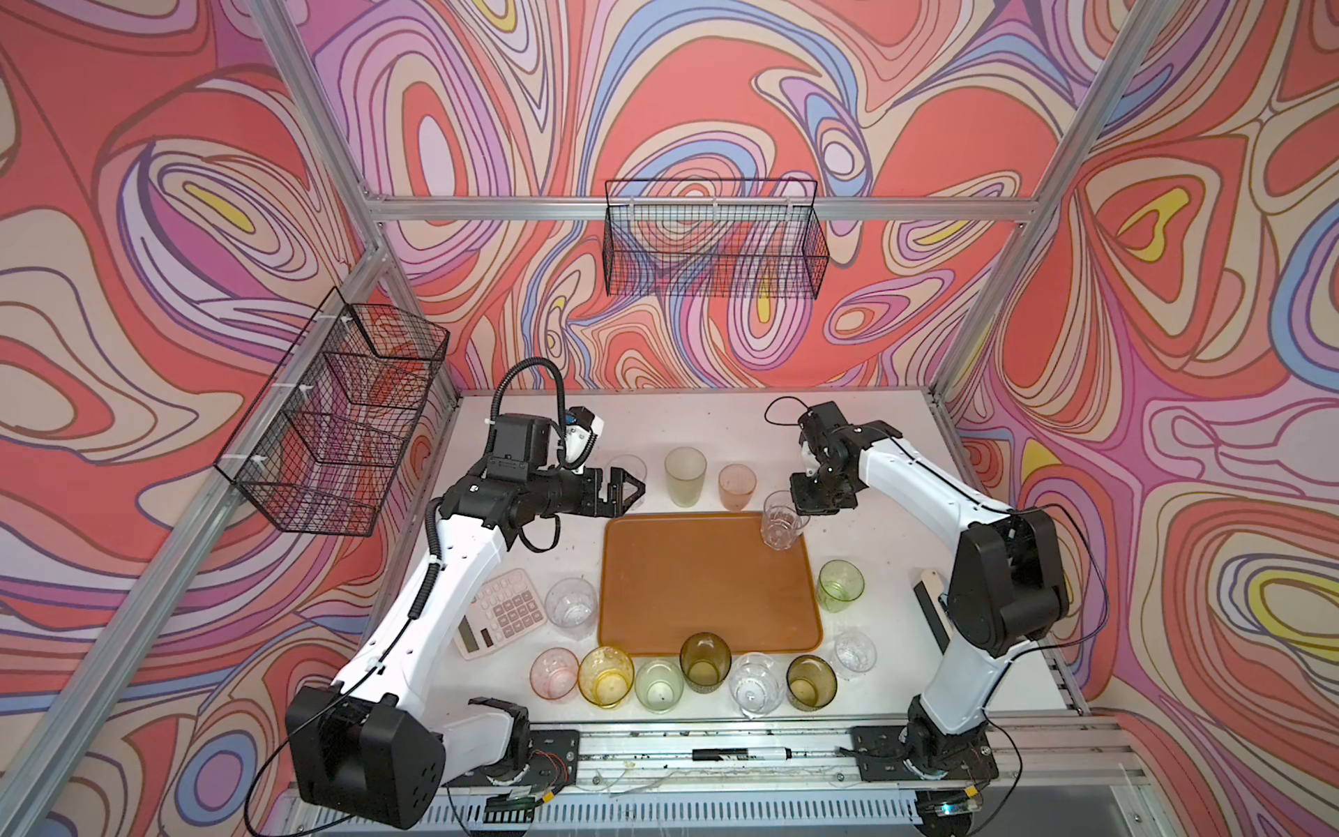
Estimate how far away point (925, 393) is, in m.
1.253
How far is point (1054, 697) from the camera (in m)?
0.815
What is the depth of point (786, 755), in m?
0.748
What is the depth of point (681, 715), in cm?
80.1
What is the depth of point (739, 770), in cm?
74.4
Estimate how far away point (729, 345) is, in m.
1.178
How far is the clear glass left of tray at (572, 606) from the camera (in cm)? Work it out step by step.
Edge pixels: (552, 626), (592, 587)
True size ≈ 9.7 cm
Size in pixels = √((592 − 552)² + (626 − 587)²) = 56 px
Focal length ≈ 510 px
Distance = focal length × true size ÷ size in pixels = 510 × 9.7 ÷ 56 = 88.3 cm
